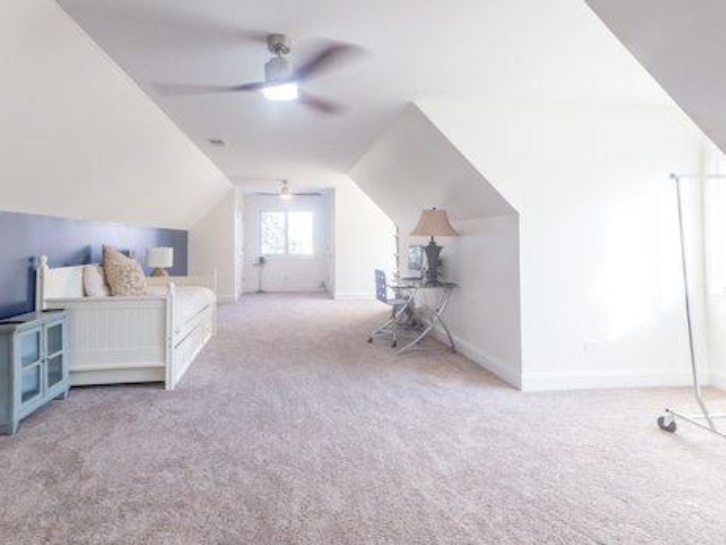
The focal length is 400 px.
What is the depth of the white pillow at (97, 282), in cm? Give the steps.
Edges: (95, 264), (95, 297)
Physical span ≈ 30.3 cm
Span in the image = 297 − 264 = 33 px
Distance = focal length × physical span ÷ span in the image = 400 × 30.3 ÷ 33 = 367.3 cm
